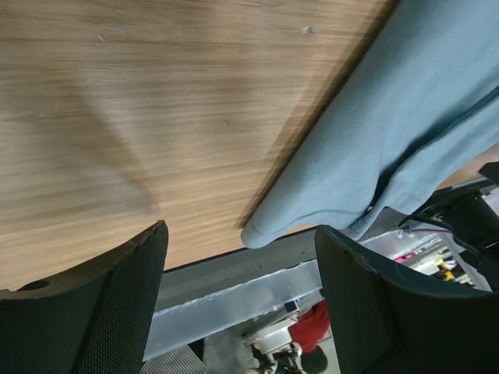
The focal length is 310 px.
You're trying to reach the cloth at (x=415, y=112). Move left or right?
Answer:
Right, as far as I can tell.
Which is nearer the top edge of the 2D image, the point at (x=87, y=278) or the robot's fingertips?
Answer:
The robot's fingertips are closer to the top edge than the point at (x=87, y=278).
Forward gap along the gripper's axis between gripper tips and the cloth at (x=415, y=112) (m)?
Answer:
I'd say 0.046 m.
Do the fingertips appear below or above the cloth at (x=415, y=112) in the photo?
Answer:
In the photo, the fingertips are below the cloth at (x=415, y=112).
